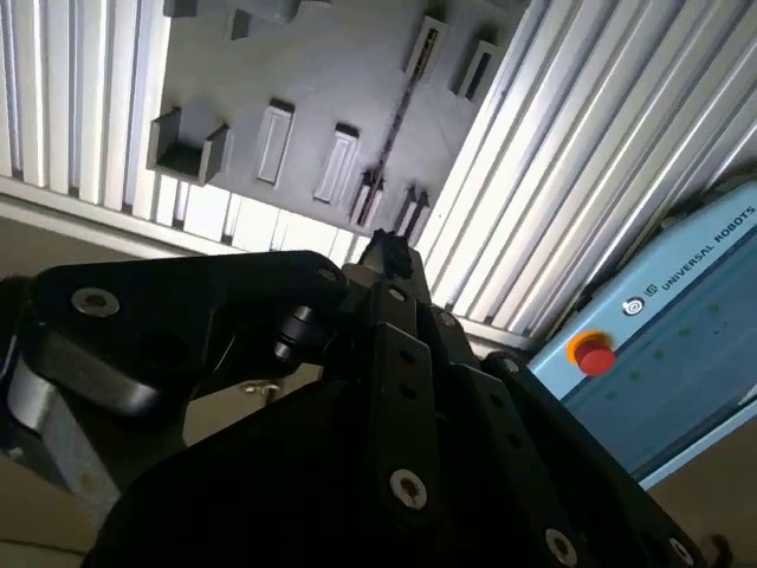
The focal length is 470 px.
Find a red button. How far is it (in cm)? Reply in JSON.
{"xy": [595, 357], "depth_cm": 36.9}
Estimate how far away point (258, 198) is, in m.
0.352
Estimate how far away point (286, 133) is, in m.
0.322
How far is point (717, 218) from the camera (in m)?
0.333
